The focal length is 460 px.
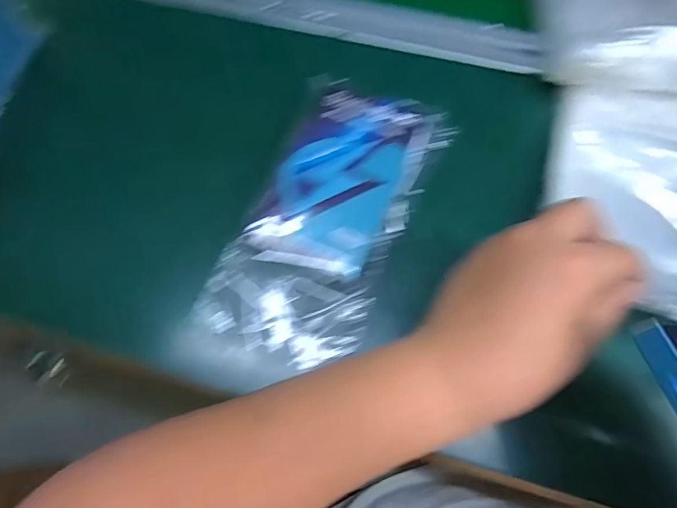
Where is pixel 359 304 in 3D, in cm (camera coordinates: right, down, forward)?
(1.3, 3.2, 28.5)

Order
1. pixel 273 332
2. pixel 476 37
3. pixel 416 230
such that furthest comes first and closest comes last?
pixel 476 37
pixel 416 230
pixel 273 332

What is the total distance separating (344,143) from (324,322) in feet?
0.40

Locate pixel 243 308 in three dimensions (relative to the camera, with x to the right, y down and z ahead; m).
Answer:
(-0.059, 0.033, 0.278)

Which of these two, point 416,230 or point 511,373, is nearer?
point 511,373

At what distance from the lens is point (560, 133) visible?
322mm

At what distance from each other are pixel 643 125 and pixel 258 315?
30.7 cm

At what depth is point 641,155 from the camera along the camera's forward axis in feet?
1.09

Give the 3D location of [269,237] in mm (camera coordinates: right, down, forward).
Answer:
(-44, -10, 291)

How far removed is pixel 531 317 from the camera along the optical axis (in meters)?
0.20

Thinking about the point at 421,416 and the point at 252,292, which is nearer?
the point at 421,416

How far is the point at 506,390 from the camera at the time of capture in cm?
20.0

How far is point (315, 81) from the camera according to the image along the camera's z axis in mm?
342

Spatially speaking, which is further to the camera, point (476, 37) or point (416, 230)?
point (476, 37)

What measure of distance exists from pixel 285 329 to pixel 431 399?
0.355ft

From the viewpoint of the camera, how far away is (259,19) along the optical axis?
39.7 centimetres

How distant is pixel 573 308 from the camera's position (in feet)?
0.64

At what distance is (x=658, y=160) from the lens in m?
0.33

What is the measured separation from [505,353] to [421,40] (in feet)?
0.95

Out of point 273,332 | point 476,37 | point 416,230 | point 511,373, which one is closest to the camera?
point 511,373

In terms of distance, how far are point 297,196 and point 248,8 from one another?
0.21m

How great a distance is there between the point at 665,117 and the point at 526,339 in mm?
244

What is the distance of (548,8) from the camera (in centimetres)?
36.3
